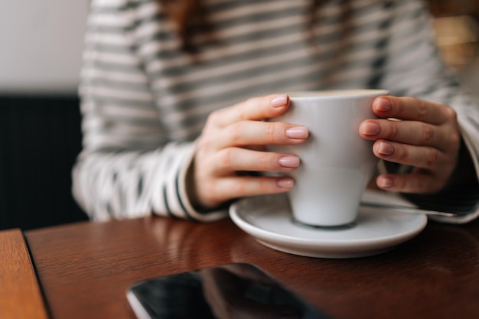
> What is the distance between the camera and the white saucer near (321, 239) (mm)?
Roughly 490 mm from the viewpoint.
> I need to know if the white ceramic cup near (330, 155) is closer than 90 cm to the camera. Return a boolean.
true
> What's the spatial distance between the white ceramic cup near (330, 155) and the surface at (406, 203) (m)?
~0.111 m
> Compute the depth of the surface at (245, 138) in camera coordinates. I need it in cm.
About 52.8 cm.
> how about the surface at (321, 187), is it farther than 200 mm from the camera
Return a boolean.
true
